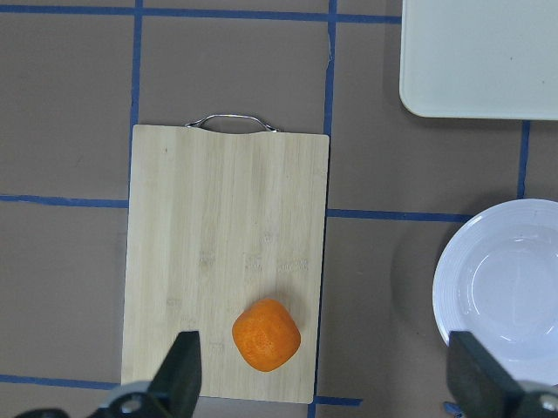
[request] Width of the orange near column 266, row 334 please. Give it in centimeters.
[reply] 6.6 centimeters
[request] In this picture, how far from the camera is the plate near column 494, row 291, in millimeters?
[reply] 494 millimeters
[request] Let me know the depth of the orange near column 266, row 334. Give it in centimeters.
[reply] 42.8 centimeters
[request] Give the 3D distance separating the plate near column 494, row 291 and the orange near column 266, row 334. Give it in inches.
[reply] 11.3 inches
